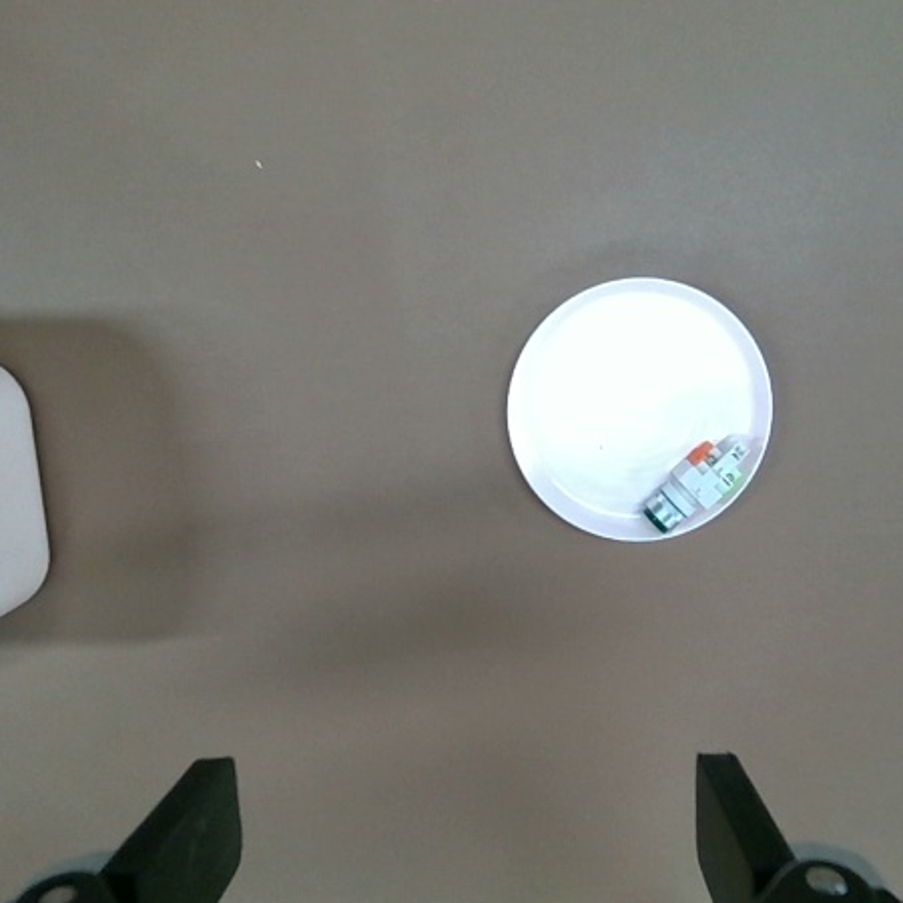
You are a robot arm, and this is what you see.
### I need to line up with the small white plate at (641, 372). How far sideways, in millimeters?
101 millimeters to the right

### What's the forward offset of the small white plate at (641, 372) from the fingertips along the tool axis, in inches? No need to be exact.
Approx. 16 inches

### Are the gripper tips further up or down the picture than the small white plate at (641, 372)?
Down

